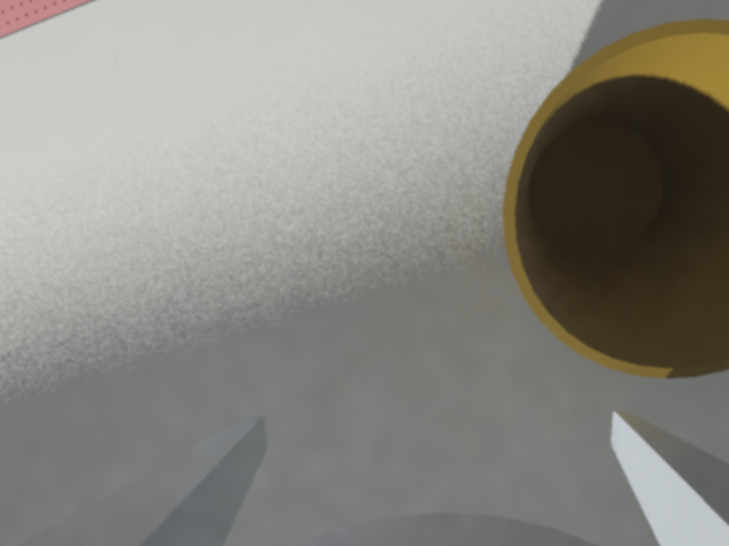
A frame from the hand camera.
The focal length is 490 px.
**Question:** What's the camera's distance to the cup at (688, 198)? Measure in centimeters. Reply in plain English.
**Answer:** The depth of the cup at (688, 198) is 17.1 cm.

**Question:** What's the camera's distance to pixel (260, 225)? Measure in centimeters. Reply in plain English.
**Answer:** The depth of pixel (260, 225) is 23.4 cm.

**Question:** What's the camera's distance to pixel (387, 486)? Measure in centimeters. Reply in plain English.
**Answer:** The depth of pixel (387, 486) is 25.1 cm.

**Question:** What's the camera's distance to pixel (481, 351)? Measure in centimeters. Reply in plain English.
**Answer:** The depth of pixel (481, 351) is 22.5 cm.

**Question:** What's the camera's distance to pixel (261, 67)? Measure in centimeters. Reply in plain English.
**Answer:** The depth of pixel (261, 67) is 21.8 cm.

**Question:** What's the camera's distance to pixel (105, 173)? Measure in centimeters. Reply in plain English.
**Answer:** The depth of pixel (105, 173) is 24.4 cm.

